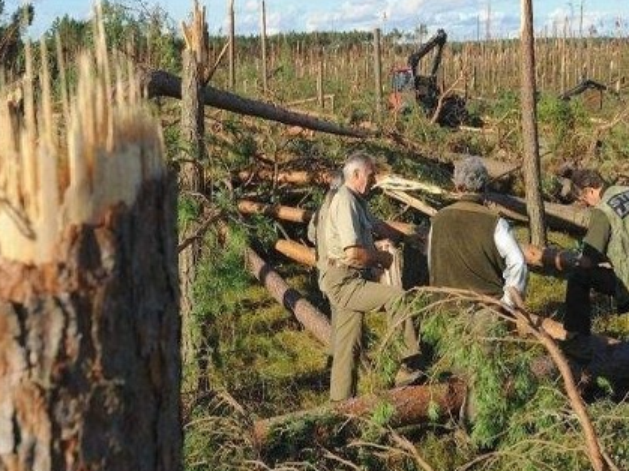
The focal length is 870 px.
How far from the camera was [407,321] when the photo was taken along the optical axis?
189 inches

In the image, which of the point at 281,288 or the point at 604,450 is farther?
the point at 281,288

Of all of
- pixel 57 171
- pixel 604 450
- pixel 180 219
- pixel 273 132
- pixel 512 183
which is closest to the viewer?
pixel 57 171

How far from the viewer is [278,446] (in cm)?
451

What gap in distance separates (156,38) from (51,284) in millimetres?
6486

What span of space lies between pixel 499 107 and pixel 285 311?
10004 mm

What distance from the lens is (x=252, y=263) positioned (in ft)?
25.1

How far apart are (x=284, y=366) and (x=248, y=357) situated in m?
0.34

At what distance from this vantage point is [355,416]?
4472mm

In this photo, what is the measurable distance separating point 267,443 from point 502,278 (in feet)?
5.91

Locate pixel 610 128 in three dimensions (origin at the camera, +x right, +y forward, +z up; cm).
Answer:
(387, 1152, 141)

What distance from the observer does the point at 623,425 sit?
402cm

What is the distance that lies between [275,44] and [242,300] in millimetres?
32966

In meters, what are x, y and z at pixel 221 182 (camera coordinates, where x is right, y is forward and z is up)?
(-0.84, 7.82, 0.48)

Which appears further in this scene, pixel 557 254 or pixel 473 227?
pixel 557 254

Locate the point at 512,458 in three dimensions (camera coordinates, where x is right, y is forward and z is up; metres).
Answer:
(0.84, 3.76, -0.94)

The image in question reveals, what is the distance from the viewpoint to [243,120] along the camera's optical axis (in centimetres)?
963

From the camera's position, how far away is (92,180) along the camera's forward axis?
4.80 feet

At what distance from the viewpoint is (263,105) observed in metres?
7.71

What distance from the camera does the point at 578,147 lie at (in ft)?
39.3

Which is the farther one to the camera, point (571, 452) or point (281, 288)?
point (281, 288)

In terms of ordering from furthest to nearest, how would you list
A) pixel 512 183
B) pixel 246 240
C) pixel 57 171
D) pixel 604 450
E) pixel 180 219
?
1. pixel 512 183
2. pixel 246 240
3. pixel 180 219
4. pixel 604 450
5. pixel 57 171

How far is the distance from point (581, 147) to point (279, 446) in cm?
867
